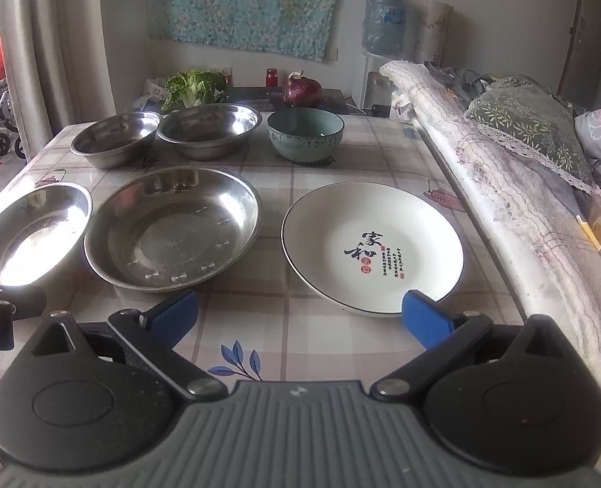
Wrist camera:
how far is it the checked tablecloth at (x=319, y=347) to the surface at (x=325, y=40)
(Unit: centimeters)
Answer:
Somewhere around 205.3 centimetres.
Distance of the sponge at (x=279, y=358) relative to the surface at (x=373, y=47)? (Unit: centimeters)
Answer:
I can't answer that: there isn't a sponge in the photo.
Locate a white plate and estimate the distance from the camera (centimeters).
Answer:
(x=374, y=248), 32.5 centimetres
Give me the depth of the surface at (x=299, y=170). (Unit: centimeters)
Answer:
44.2 centimetres or so.
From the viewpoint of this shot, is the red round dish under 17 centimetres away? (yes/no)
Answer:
I can't answer that: there isn't a red round dish in the photo.
